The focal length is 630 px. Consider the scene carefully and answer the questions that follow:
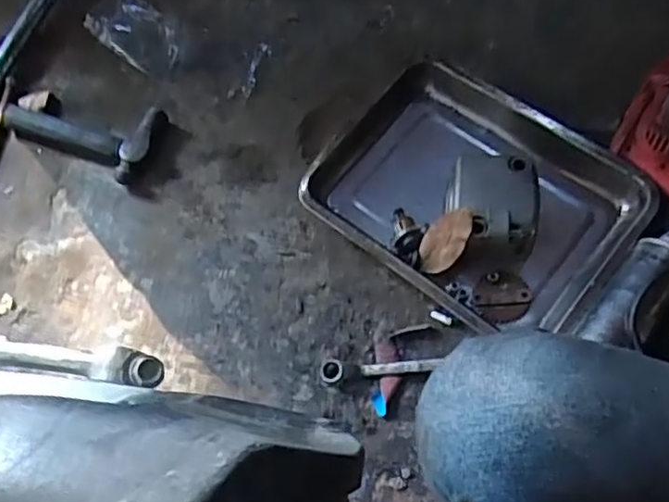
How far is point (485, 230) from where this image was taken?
2.277 ft

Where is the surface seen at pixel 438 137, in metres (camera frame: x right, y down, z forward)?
(0.135, -0.147, 0.818)

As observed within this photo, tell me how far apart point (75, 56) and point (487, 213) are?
0.608 meters

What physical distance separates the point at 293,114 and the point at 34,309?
15.73 inches

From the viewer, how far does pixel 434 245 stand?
28.25 inches

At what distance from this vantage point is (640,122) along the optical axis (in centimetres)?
70.4

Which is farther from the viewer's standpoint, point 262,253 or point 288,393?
point 262,253

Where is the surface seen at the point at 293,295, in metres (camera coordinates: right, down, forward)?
(-0.048, 0.053, 0.737)

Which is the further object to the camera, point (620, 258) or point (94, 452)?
point (620, 258)

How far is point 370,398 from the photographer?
687 millimetres

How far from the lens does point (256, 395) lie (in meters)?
0.692

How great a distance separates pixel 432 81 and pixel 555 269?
28.1cm

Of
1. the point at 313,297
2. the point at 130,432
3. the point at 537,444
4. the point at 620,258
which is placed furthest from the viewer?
the point at 313,297

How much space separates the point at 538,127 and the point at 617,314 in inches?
9.57

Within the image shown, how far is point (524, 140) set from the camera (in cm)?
76.1

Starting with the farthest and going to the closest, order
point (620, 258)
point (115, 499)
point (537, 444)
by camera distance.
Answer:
point (620, 258) > point (537, 444) > point (115, 499)

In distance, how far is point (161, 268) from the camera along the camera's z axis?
75.1cm

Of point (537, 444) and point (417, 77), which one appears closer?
point (537, 444)

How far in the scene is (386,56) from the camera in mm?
869

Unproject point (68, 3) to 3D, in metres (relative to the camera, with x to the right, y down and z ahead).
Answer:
(-0.379, -0.353, 0.904)

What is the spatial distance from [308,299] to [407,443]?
7.73 inches

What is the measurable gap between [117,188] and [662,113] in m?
0.650

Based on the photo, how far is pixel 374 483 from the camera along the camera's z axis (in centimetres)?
65.0
